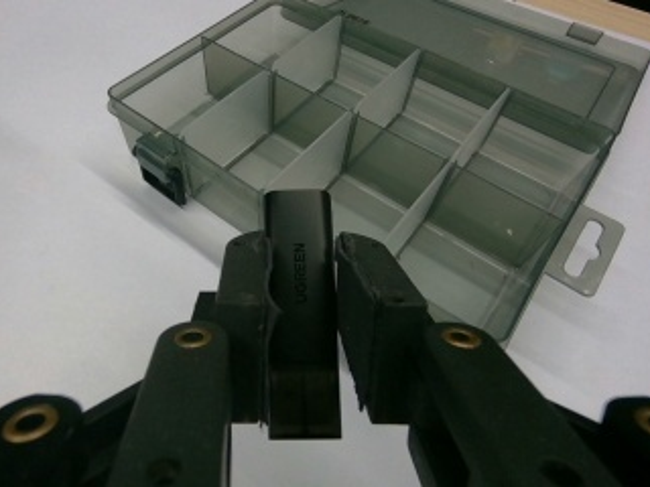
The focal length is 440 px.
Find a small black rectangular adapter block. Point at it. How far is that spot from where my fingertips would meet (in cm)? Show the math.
Where the fingertips would meet: pixel (299, 276), depth ≈ 11.2 cm
Small black rectangular adapter block: pixel (299, 305), depth ≈ 8.8 cm
Ahead = object depth - fingertip depth = 8.8 - 11.2 = -2.4 cm
Right of the fingertips ≈ -0.2 cm
Down from the fingertips ≈ 0.4 cm
Total distance = sqrt(ahead^2 + right^2 + down^2) = sqrt((-2.4)^2 + (-0.2)^2 + 0.4^2) = 2.4 cm
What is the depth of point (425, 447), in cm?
7.0
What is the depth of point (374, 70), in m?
0.26
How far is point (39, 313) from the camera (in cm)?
18.7
